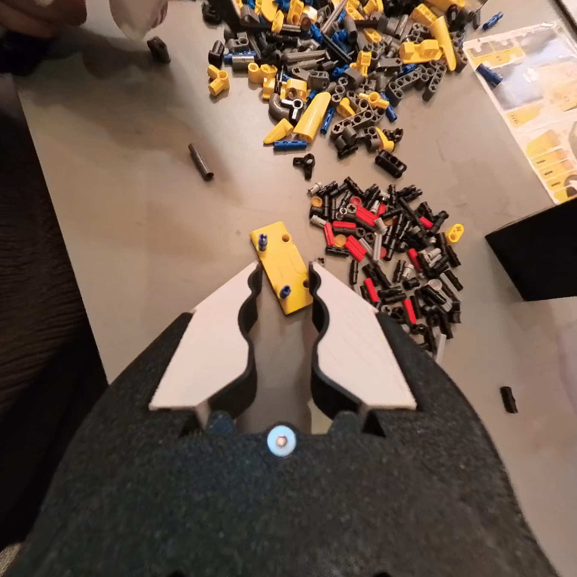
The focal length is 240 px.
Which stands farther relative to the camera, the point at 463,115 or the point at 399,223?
the point at 463,115

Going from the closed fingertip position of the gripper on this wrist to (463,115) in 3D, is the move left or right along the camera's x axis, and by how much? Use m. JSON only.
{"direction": "right", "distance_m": 0.146}

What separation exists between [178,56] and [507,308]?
0.983ft

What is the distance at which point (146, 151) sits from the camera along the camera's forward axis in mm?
160

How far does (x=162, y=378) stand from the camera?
6.9cm

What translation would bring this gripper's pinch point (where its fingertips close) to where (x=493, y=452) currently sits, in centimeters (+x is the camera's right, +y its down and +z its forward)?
(4.6, 5.1, -9.9)

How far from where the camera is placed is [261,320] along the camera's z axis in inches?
5.91

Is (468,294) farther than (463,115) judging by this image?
No

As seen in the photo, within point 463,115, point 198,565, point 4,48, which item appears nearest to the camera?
point 198,565

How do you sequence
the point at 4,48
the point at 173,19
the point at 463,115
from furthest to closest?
the point at 463,115
the point at 173,19
the point at 4,48

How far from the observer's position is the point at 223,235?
0.513ft

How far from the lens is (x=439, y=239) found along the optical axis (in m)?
0.171

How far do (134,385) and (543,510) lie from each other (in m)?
0.245

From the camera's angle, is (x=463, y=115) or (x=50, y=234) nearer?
(x=50, y=234)

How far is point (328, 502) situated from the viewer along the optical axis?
44mm

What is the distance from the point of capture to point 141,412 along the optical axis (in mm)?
61

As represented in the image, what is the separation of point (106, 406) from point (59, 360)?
14.2cm

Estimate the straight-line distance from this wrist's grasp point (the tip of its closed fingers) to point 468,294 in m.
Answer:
0.132

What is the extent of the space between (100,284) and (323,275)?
5.07 inches

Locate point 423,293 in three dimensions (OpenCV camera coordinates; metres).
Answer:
(0.092, 0.003, 0.164)

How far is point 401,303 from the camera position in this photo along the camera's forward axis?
0.164 m

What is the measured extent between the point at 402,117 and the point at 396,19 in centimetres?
8.7

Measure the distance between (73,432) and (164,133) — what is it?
217 millimetres

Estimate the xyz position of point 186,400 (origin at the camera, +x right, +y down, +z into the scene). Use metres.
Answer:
(-0.027, 0.030, 0.064)

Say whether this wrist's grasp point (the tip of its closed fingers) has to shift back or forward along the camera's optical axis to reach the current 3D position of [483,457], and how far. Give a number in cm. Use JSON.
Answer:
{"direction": "back", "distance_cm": 9.9}

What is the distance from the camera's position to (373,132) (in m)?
0.181

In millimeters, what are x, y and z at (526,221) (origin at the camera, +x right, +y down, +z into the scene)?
(153, -43, 156)
